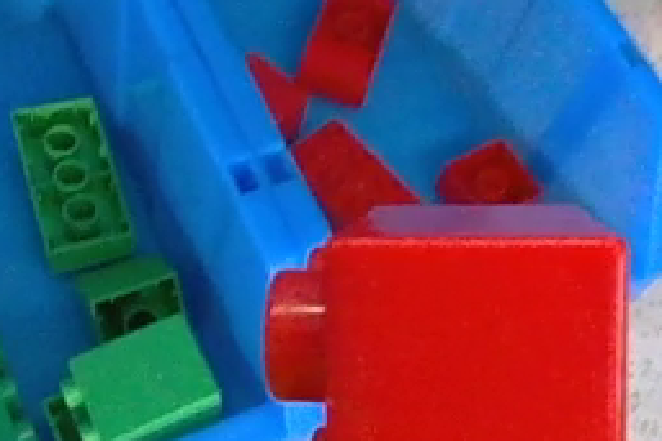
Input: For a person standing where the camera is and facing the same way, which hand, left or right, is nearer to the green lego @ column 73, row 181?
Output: Left
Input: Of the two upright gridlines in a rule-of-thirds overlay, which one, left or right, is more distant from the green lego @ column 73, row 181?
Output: Right
